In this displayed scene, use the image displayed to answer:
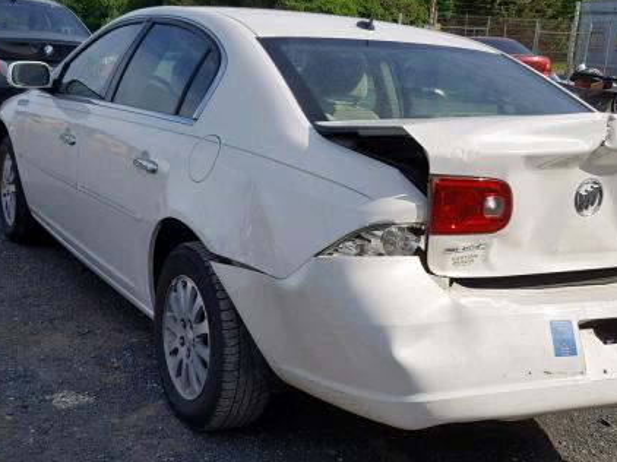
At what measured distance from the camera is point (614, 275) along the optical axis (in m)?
3.14

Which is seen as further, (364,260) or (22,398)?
(22,398)

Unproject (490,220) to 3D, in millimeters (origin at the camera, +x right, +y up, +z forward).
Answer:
(555, 33, 2802)

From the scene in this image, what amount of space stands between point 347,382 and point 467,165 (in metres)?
0.75

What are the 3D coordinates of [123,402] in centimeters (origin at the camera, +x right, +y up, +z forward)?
(-75, -70, 376)

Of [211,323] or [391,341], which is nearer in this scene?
[391,341]

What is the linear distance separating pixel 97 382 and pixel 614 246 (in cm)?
220

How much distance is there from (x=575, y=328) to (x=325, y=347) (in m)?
0.79

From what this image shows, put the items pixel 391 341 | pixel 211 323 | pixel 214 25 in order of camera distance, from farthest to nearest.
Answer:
pixel 214 25, pixel 211 323, pixel 391 341

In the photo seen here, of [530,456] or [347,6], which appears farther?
[347,6]

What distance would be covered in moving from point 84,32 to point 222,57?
7.37m

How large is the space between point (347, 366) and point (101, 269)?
6.85 feet

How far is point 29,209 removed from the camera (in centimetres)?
576

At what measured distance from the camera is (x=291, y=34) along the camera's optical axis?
12.4 feet

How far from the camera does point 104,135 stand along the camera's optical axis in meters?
4.34

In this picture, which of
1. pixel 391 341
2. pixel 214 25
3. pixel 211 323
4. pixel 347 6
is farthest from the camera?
pixel 347 6

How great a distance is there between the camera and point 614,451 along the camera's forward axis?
3.52 m

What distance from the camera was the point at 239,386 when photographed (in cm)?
325

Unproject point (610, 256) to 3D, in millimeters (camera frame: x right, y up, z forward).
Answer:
(1011, -86, 3064)

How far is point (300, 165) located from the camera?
3.00m

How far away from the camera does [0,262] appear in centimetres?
571

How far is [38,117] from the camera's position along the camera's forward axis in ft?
17.6

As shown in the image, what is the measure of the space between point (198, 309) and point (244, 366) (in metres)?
0.33
